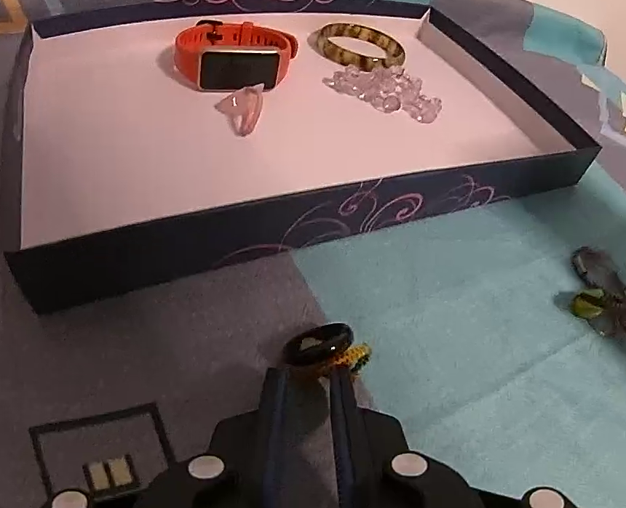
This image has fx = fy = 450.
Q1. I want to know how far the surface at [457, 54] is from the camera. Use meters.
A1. It's roughly 0.307 meters from the lens.

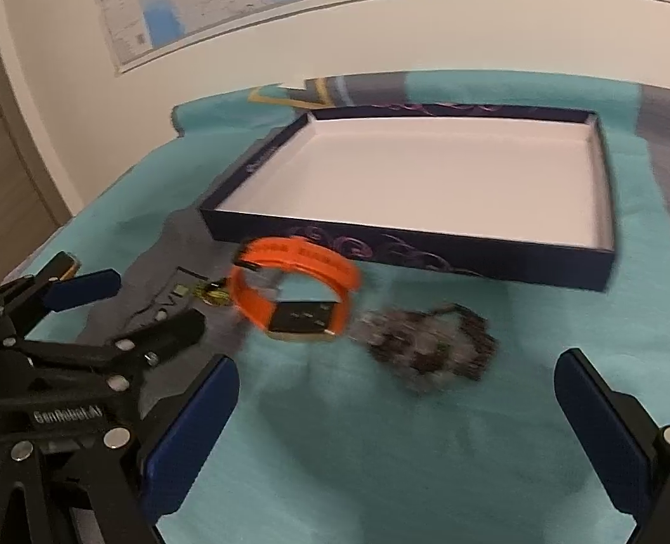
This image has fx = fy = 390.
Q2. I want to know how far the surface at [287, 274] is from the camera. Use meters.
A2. It's roughly 0.264 meters from the lens.

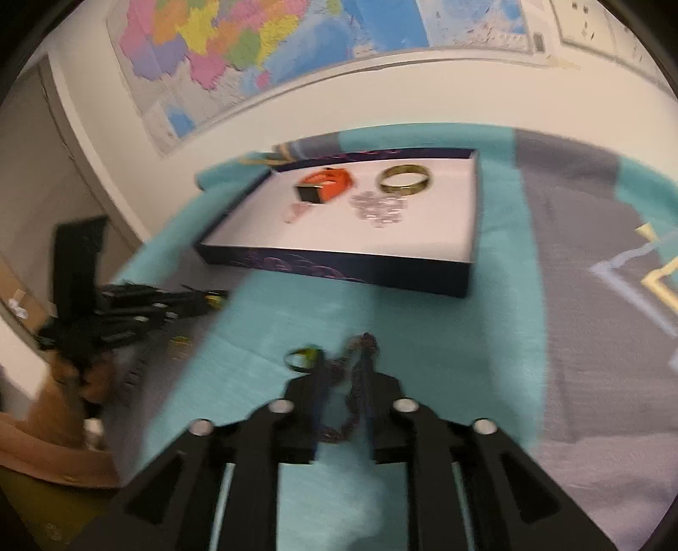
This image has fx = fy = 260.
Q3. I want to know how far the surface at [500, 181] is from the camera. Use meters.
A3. It's roughly 0.222 meters from the lens.

